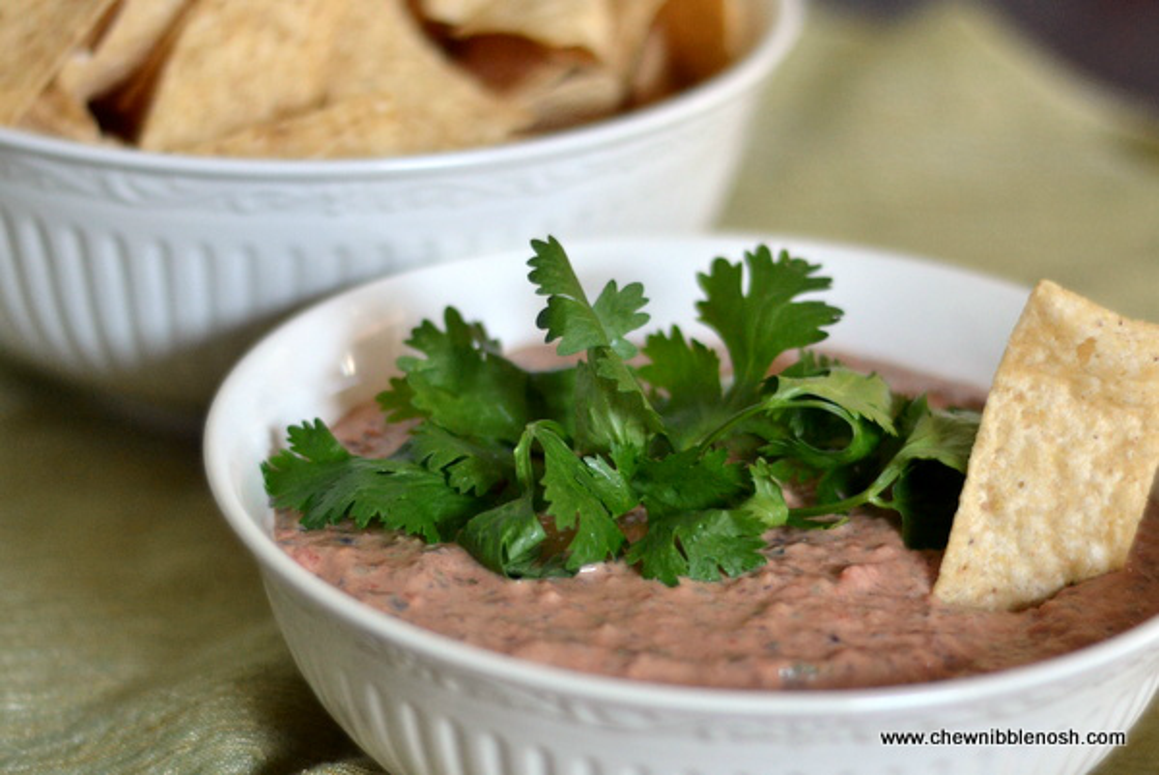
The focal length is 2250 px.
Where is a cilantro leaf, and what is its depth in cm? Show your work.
Position in the image: (601, 346)
Endpoints: (553, 238), (632, 447)
Apparent size = sqrt((632 - 553)^2 + (447 - 238)^2) = 223 px
True size ≈ 3.5 cm
Depth = focal length * true size / apparent size = 2250 * 3.5 / 223 = 35.3 cm
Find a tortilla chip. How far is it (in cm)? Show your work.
Position in the image: (364, 132)
Endpoints: (186, 151), (503, 124)
Apparent size = sqrt((503 - 186)^2 + (151 - 124)^2) = 318 px
True size ≈ 6.1 cm
Depth = focal length * true size / apparent size = 2250 * 6.1 / 318 = 43.2 cm
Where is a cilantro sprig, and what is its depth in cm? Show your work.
Position in the image: (640, 435)
Endpoints: (263, 464), (976, 418)
Apparent size = sqrt((976 - 263)^2 + (464 - 418)^2) = 714 px
True size ≈ 11.4 cm
Depth = focal length * true size / apparent size = 2250 * 11.4 / 714 = 35.9 cm
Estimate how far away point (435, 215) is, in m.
0.431
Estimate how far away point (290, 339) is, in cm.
40.3
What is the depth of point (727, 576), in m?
0.340
